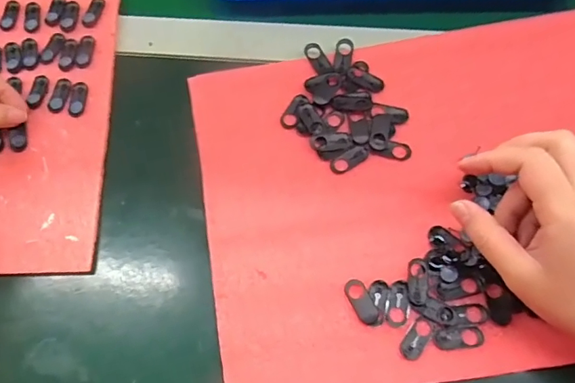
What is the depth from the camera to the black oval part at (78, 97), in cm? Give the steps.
Opposite edges: (80, 82), (75, 117)
Physical size across the line of sight ≈ 3.0 cm
Size in the image = sqrt((80 - 75)^2 + (117 - 82)^2) = 35 px
Focal length ≈ 480 px
Depth = focal length * physical size / size in the image = 480 * 3.0 / 35 = 41.1 cm
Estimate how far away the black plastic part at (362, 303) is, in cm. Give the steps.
Opposite edges: (350, 280), (375, 326)
Physical size across the line of sight ≈ 3.6 cm
Size in the image = sqrt((375 - 350)^2 + (326 - 280)^2) = 52 px
Depth = focal length * physical size / size in the image = 480 * 3.6 / 52 = 33.2 cm
